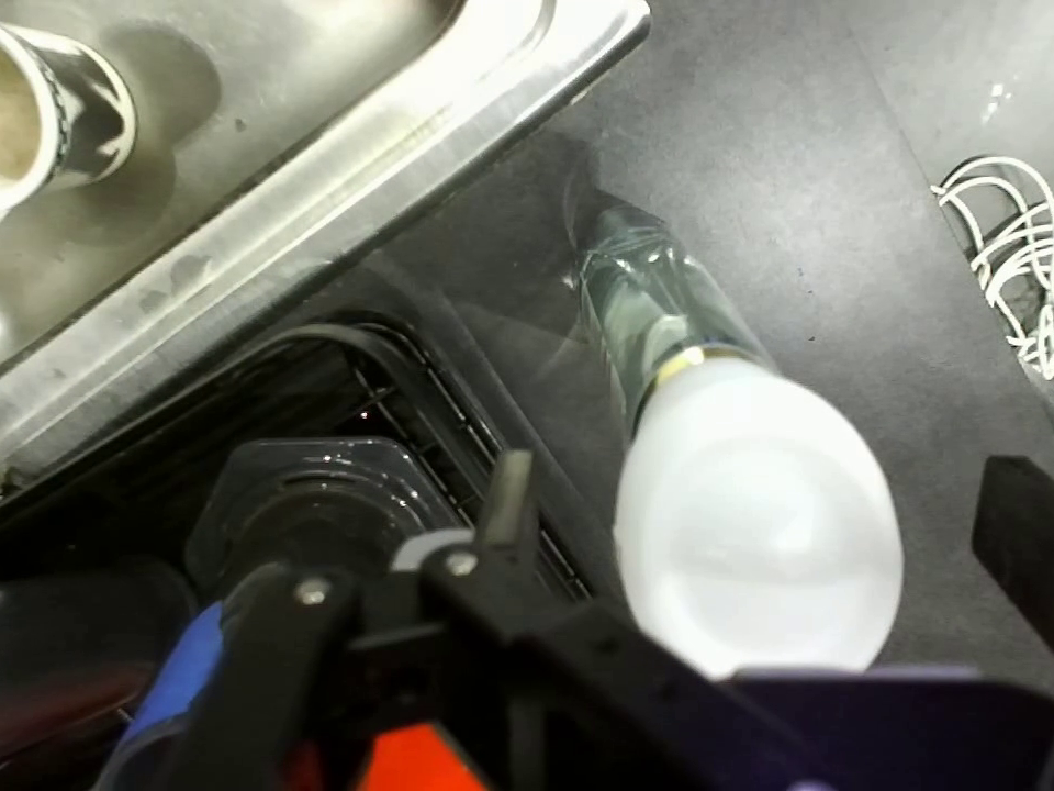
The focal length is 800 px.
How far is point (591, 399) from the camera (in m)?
0.360
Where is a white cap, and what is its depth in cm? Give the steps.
Position in the image: (759, 547)
Edges: (617, 524), (893, 508)
Size in the image = √((893 - 617)² + (524 - 508)²) = 276 px
True size ≈ 4.9 cm
Depth = focal length · true size / size in the image = 800 · 4.9 / 276 = 14.2 cm
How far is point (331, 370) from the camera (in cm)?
29.9
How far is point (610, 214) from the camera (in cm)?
32.9
